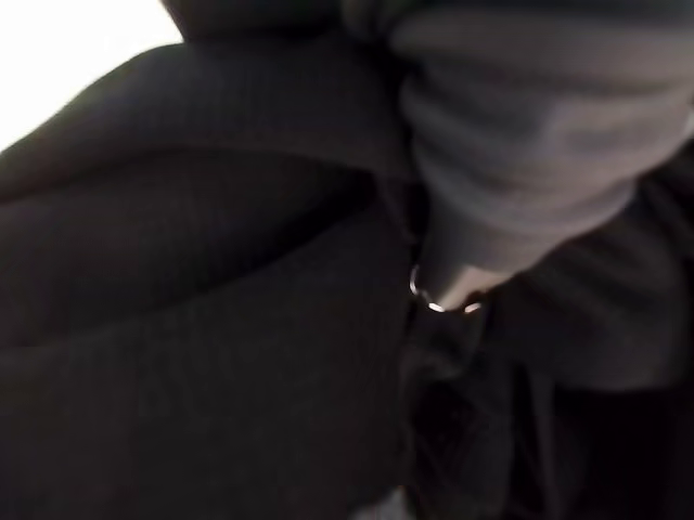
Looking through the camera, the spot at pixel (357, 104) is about 7.3 cm away.
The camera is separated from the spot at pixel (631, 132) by 8.6 cm.
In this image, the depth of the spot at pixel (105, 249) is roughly 5.9 cm.
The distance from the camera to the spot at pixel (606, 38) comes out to 4.1 cm.
